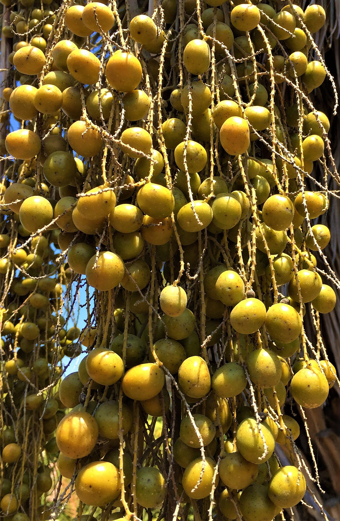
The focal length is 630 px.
1. I need the actual distance from the shadowed fruit at (150, 487) to the surface at (58, 160), not the on-screen one.
a. 222 mm
b. 323 mm
b. 323 mm
2. Is the round fruit at (77, 434) nearer to the camera than the surface at (58, 160), or the other way round?
a. the surface at (58, 160)
b. the round fruit at (77, 434)
b. the round fruit at (77, 434)
3. How far back from the lens is the surface at (241, 252)?
a. 631 mm
b. 297 mm
a. 631 mm
4. How far off is the shadowed fruit at (150, 487) from whoever took this picture?
a. 1505 mm
b. 906 mm
c. 545 mm
d. 328 mm
c. 545 mm
5. i need the depth for the surface at (104, 447)
a. 4395 mm
b. 576 mm
c. 2232 mm
d. 1133 mm
b. 576 mm
